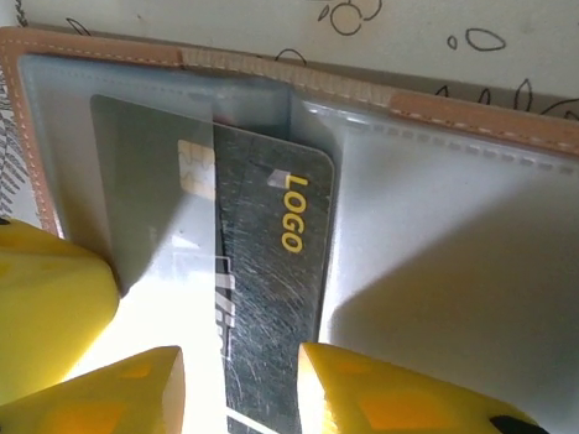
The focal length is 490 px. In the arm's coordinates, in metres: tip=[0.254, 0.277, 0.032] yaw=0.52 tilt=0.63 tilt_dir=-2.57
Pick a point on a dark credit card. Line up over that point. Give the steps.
Dark credit card: pixel (270, 260)
Where the gripper would land: (279, 326)
Error right in the picture ~ -0.004 m
Error up in the picture ~ 0.016 m
Picture right, in the arm's axes = (cos(yaw), sin(yaw)) = (cos(0.52), sin(0.52)) = (0.868, 0.497)
Picture up, in the arm's axes = (-sin(yaw), cos(yaw)) = (-0.497, 0.868)
Move = error right * picture right + error up * picture up = -0.004 * (0.868, 0.497) + 0.016 * (-0.497, 0.868) = (-0.011, 0.012) m
Goal = tip + move = (0.254, 0.277) + (-0.011, 0.012) = (0.243, 0.289) m
Length of the move = sqrt((-0.011)**2 + 0.012**2) = 0.016 m
Already lined up (within 0.02 m)? 0.016 < 0.02, so yes
